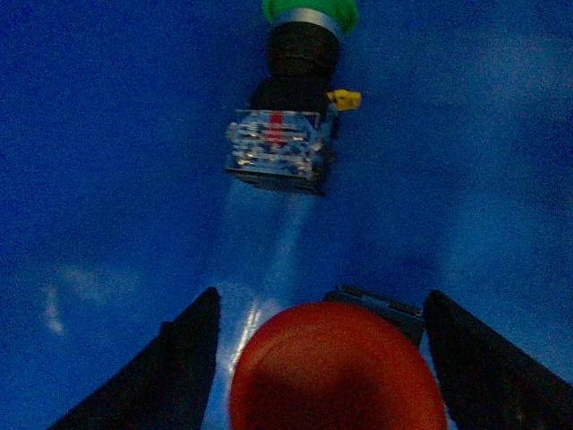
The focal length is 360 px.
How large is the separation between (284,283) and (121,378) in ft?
0.284

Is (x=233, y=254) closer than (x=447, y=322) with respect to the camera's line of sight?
No

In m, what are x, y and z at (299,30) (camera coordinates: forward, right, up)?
(0.141, 0.005, 0.075)

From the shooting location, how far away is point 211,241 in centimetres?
16.3

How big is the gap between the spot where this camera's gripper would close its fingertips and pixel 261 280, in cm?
5.2

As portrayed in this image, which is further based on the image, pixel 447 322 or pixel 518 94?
pixel 518 94

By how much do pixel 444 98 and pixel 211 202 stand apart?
0.357 feet

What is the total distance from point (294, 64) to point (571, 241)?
0.121 meters

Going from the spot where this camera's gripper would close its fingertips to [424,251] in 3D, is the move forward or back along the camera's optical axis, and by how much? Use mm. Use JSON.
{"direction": "forward", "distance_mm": 34}

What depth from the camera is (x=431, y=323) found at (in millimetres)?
101

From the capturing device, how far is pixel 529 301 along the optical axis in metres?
0.126

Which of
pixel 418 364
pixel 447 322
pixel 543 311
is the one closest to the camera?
pixel 418 364

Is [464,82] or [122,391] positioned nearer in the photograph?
[122,391]

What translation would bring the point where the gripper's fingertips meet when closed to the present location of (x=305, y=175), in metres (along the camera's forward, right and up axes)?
(0.026, -0.002, 0.037)

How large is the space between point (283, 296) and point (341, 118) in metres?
0.078

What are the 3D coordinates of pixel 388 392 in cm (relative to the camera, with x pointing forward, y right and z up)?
(6.2, 1.8, -3.0)

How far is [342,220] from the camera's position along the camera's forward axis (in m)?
0.144

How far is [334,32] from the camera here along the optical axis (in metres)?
0.147

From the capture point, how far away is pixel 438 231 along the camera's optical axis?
136 millimetres

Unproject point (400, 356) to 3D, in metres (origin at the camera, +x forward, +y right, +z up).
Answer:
(0.063, 0.020, -0.024)

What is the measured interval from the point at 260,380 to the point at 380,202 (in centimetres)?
9.3

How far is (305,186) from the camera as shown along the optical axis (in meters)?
0.139

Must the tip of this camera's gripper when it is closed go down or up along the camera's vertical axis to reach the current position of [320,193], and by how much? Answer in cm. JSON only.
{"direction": "up", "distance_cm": 3.2}

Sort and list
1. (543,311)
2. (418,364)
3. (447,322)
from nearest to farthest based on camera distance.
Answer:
(418,364), (447,322), (543,311)

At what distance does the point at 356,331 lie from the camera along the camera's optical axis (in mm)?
65

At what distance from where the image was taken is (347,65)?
15.4cm
